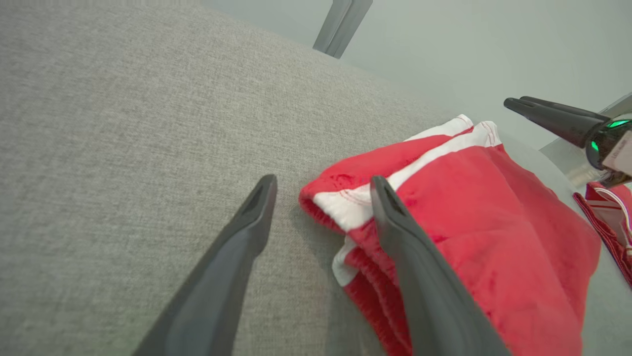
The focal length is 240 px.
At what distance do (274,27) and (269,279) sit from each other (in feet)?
1.828

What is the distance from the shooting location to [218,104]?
0.148m

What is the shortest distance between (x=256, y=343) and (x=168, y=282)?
0.040m

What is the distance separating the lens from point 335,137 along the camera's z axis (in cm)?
17.9

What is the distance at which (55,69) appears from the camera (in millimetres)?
115

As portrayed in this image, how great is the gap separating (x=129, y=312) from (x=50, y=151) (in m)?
0.075

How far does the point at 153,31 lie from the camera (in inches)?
6.46

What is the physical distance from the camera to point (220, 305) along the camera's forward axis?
0.060 m

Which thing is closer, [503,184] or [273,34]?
[503,184]

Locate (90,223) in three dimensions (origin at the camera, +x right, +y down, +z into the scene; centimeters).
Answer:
(-8.5, 2.0, 8.7)

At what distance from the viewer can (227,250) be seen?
0.070m

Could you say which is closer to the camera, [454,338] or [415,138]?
[454,338]

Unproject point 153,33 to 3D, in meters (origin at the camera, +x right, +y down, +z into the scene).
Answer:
(-0.113, -0.095, 0.163)

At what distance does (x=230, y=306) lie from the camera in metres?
0.065

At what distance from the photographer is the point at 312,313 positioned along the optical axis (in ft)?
0.340

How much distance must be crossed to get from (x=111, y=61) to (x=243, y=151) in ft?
0.304

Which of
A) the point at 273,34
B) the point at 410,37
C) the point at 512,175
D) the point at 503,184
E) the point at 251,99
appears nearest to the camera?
the point at 251,99

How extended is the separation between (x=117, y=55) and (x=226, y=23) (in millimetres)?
109

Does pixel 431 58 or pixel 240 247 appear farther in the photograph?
pixel 431 58

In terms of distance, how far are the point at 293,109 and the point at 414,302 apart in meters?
0.145

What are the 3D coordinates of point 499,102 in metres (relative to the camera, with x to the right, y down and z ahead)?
(0.575, -0.210, 0.740)

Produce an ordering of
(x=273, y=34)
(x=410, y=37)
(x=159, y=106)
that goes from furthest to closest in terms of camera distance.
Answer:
(x=410, y=37), (x=273, y=34), (x=159, y=106)

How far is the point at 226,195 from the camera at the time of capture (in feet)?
0.383
